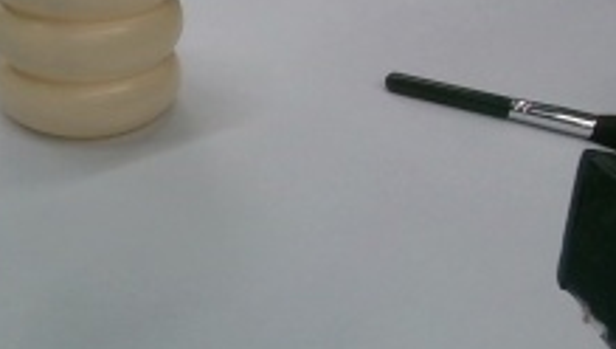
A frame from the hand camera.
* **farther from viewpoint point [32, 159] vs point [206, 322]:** Point [32, 159]
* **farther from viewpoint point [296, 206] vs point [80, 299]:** Point [296, 206]
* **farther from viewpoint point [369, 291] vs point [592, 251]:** Point [369, 291]
